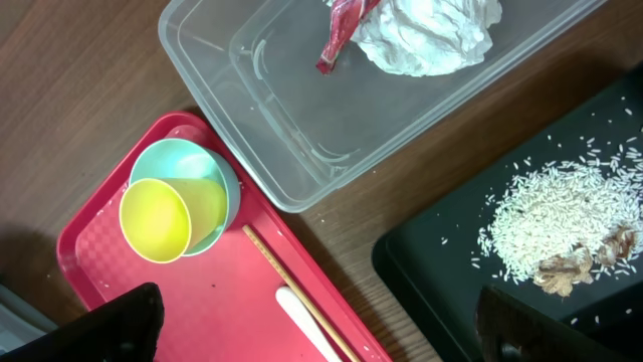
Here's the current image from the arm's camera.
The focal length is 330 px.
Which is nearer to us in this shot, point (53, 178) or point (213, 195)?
point (213, 195)

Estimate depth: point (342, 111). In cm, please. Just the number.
32.0

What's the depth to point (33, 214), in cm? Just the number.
45.6

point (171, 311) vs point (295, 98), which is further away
point (171, 311)

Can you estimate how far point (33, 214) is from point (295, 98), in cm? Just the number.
42.1

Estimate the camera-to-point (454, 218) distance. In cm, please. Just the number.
30.2

